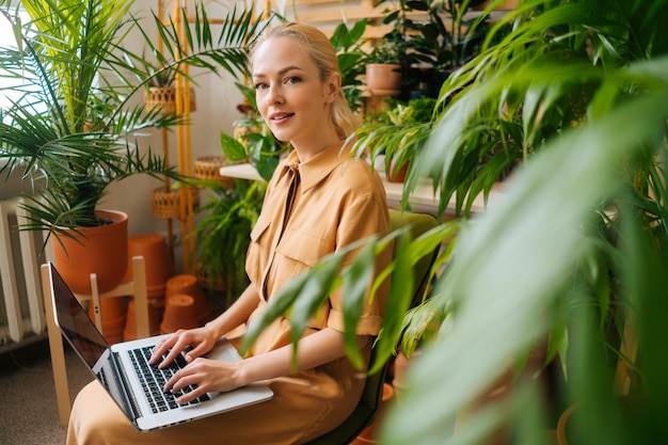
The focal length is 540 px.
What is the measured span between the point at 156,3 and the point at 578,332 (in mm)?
2792

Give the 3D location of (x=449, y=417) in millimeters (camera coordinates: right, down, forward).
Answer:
(56, 94, 260)

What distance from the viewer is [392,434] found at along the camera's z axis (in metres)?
0.27

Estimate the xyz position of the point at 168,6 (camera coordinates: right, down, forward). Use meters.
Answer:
(-0.85, -1.10, 2.77)

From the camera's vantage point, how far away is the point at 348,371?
115 cm

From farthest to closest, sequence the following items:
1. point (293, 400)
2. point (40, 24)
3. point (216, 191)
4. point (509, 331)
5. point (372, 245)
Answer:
point (216, 191) → point (40, 24) → point (293, 400) → point (372, 245) → point (509, 331)

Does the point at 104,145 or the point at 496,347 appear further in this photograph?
the point at 104,145

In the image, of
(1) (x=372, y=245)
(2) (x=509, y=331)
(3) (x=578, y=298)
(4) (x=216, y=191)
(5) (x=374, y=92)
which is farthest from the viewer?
(4) (x=216, y=191)

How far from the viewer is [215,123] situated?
303 centimetres

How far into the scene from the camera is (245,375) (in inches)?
42.6

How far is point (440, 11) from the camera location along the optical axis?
205cm

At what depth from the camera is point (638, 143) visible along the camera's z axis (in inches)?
14.2

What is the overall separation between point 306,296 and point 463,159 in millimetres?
349

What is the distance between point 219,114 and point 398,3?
1217 millimetres

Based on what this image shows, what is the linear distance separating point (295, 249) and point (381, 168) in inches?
33.0

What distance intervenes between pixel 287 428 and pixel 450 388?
0.90 meters

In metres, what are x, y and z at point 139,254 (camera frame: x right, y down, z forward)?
(-0.89, 0.15, 2.49)

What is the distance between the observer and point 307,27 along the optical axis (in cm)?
124

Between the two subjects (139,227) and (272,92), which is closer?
(272,92)

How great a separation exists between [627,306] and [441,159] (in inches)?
9.0

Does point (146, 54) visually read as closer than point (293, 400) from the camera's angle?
No

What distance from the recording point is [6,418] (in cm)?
190

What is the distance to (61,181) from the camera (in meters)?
1.54
